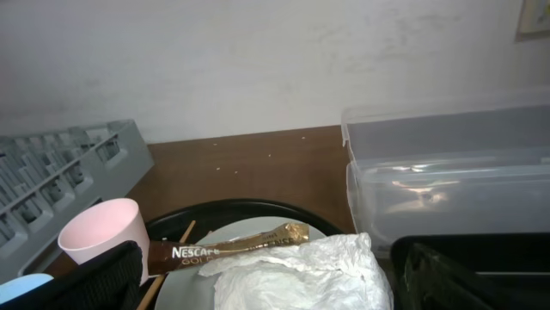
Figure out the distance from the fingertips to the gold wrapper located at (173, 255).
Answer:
232 millimeters
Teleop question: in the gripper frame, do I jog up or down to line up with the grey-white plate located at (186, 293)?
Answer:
down
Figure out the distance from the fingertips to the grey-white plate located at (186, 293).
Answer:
242 millimeters
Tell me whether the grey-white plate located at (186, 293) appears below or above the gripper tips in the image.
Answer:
below
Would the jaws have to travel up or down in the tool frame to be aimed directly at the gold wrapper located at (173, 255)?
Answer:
down
